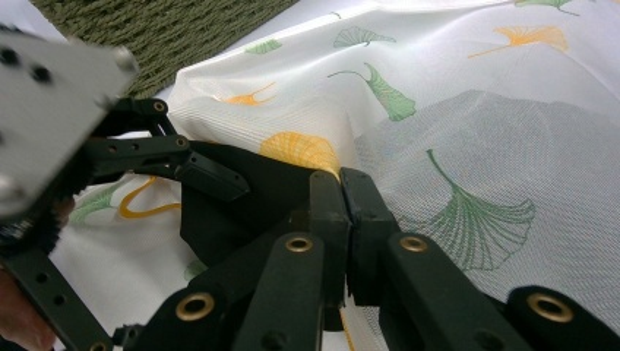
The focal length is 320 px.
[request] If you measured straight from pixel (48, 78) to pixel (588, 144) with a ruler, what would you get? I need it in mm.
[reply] 307
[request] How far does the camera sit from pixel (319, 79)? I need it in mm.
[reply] 249
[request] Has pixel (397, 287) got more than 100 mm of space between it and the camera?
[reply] no
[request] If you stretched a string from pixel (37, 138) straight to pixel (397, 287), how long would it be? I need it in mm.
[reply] 107
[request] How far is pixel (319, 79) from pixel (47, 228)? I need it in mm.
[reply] 192
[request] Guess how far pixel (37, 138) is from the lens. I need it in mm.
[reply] 93
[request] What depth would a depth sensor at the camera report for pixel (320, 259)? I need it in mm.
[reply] 66
